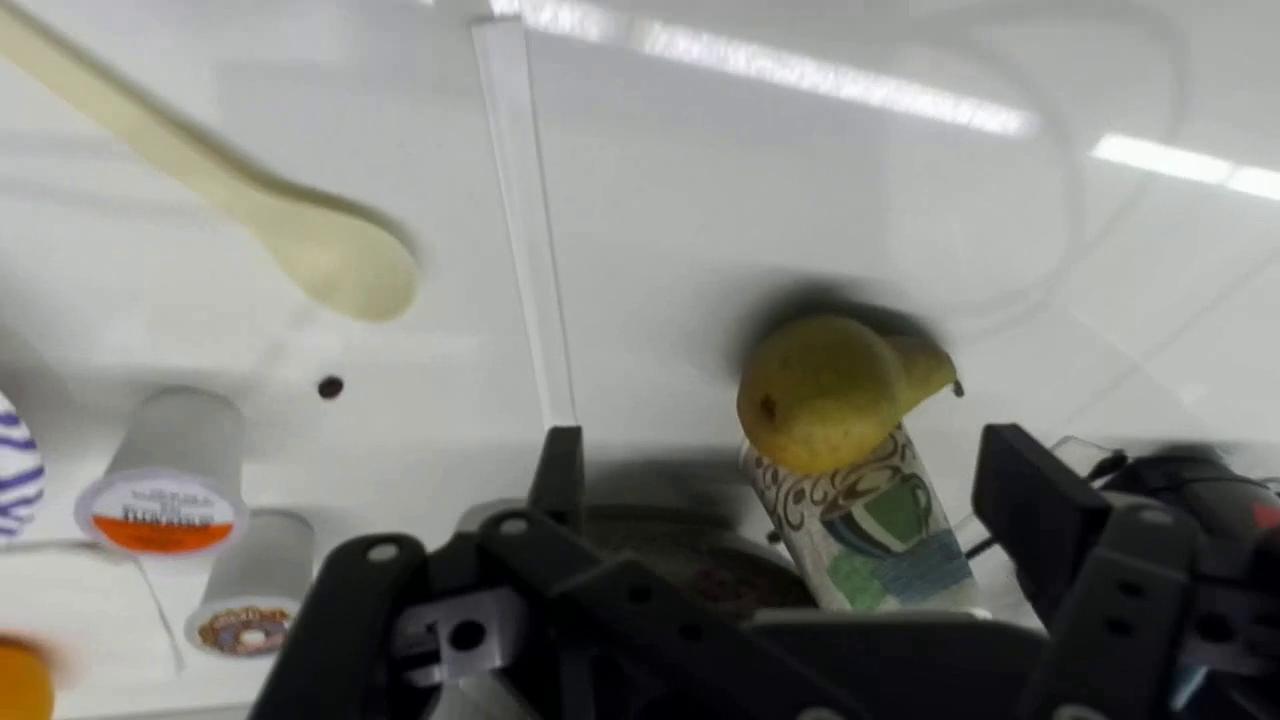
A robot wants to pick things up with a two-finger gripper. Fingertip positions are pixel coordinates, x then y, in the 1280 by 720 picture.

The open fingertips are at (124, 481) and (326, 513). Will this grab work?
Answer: No

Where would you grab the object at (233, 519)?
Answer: [[62, 434], [289, 471]]

